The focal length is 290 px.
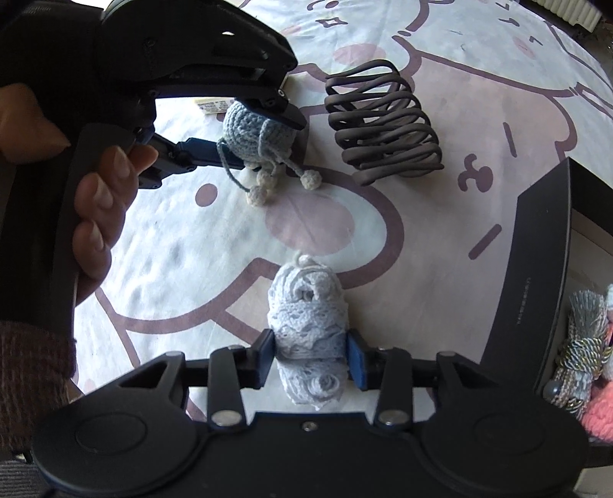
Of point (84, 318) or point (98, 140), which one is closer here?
point (98, 140)

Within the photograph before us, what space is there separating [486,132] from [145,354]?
13.39 inches

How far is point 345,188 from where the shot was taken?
0.644 ft

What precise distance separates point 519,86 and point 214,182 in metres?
0.32

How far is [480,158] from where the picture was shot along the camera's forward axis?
0.611 ft

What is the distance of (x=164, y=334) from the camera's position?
19.8 centimetres

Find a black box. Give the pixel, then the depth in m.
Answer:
(536, 268), 0.128 m

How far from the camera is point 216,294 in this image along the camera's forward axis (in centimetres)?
19.7

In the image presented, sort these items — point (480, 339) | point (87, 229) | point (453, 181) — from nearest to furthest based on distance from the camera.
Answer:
1. point (87, 229)
2. point (480, 339)
3. point (453, 181)

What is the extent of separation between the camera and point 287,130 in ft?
0.55

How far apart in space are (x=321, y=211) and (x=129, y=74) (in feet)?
0.49

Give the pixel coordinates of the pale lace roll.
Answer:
(308, 326)

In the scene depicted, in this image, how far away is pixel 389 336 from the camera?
6.90 inches

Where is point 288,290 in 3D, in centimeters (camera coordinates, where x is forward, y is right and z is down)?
(13.4, -1.1, 1.2)

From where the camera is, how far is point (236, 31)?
0.08 meters

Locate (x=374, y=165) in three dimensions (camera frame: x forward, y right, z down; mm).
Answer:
(151, 35, -56)

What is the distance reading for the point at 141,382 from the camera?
6.8 cm

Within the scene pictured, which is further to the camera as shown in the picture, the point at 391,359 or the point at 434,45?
the point at 434,45

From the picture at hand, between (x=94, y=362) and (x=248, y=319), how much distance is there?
179 millimetres
